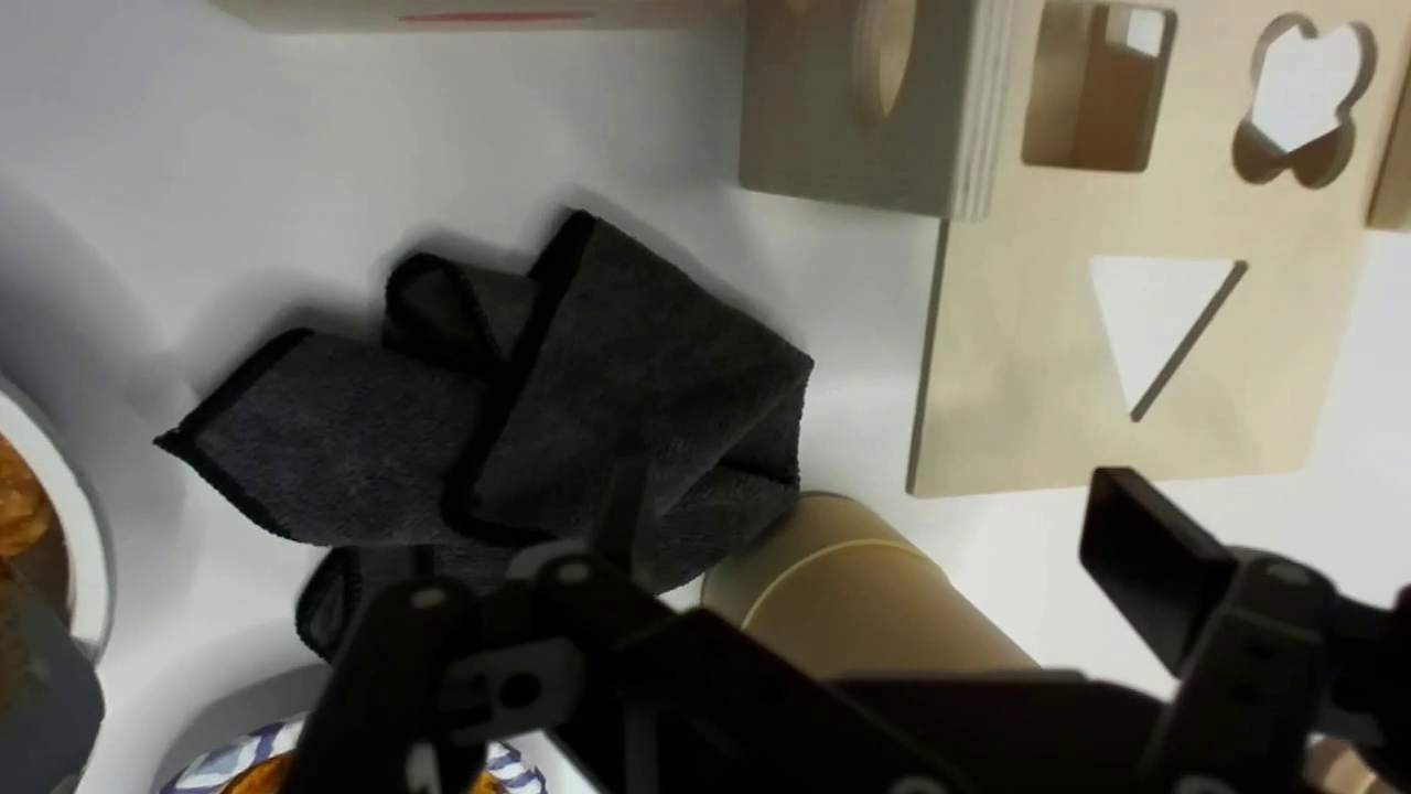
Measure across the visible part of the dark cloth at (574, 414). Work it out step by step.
Physical span ~ 18.7 cm
Opposite edges: (284, 333), (797, 476)
Span in pixels = sqrt((797 - 284)**2 + (476 - 333)**2) = 533 px
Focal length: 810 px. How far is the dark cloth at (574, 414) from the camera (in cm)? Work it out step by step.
Depth = focal length * physical span / span in pixels = 810 * 18.7 / 533 = 28.4 cm
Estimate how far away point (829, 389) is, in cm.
33.0
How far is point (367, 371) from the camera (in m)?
0.250
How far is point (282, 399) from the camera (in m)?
0.244
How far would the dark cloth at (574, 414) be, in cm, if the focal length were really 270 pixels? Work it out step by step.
Depth = focal length * physical span / span in pixels = 270 * 18.7 / 533 = 9.5 cm
